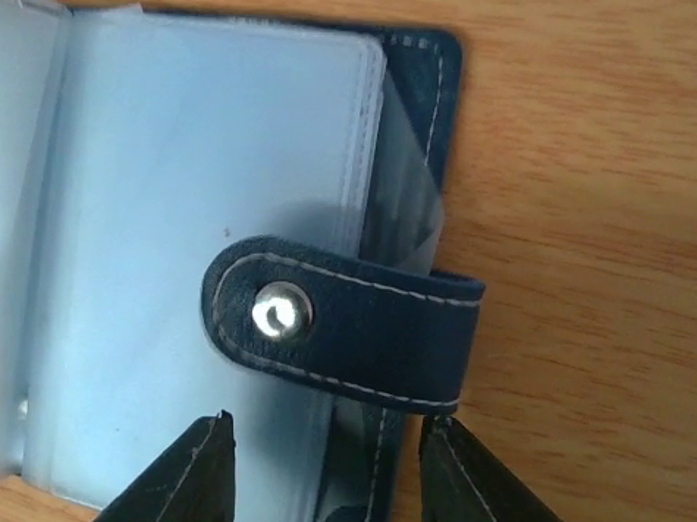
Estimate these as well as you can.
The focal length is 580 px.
**How far back from the lens is pixel 606,37?**
about 3.7 inches

**How far back from the lens is pixel 231,299?**
about 3.6 inches

**How far back from the lens is pixel 248,431?**
about 4.2 inches

**How far back from the lens is pixel 509,151?**
about 3.9 inches

**How far back from the lens is pixel 173,164?**
about 4.1 inches

**How far back from the lens is pixel 665,213?**
about 3.7 inches

**Any idea how far pixel 665,213 is from pixel 248,431?**
about 3.2 inches

